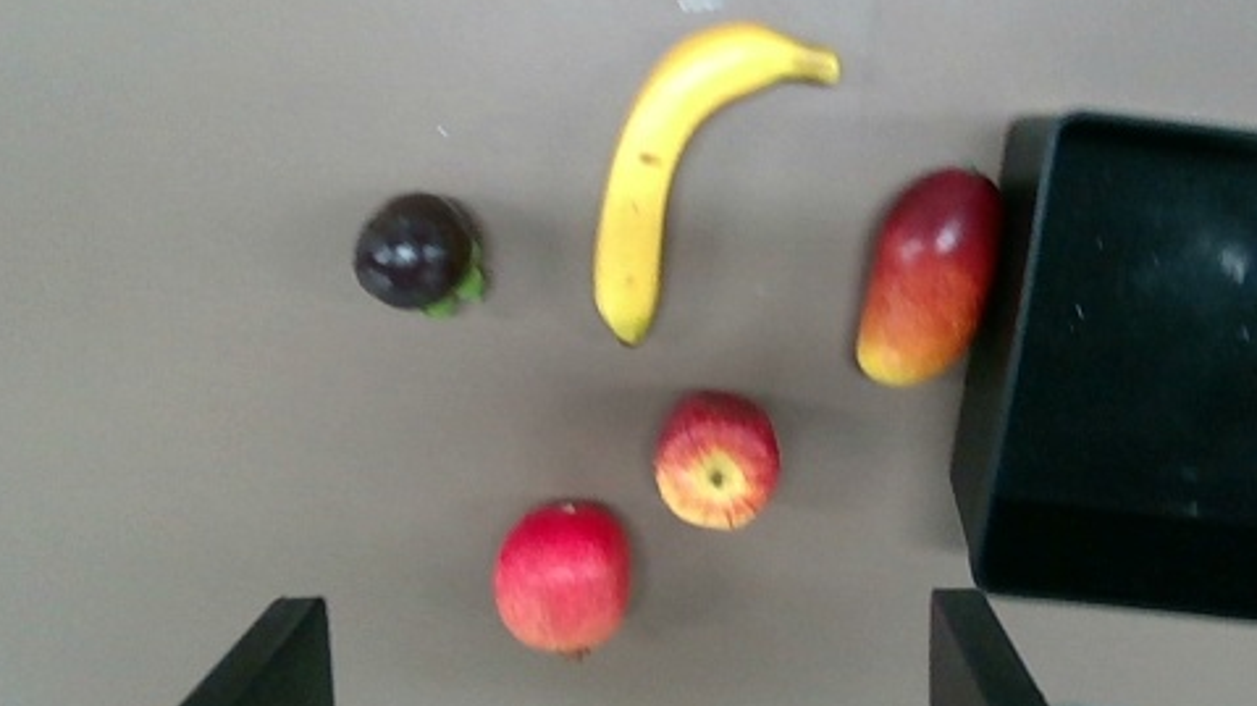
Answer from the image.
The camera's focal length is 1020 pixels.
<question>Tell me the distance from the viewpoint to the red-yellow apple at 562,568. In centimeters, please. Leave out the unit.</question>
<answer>53.9</answer>
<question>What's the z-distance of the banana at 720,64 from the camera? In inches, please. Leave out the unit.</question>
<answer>20.4</answer>
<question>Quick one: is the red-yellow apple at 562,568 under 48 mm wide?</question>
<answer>no</answer>
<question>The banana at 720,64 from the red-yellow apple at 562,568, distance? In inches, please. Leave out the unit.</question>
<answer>10.9</answer>
